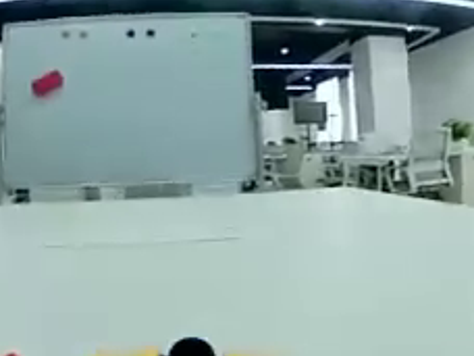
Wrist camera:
- the whiteboard seen at (154,103) end-to-end length: 0.87 meters
- the whiteboard seen at (154,103) physical width: 0.59 meters
- the whiteboard seen at (154,103) depth value: 1.48 meters
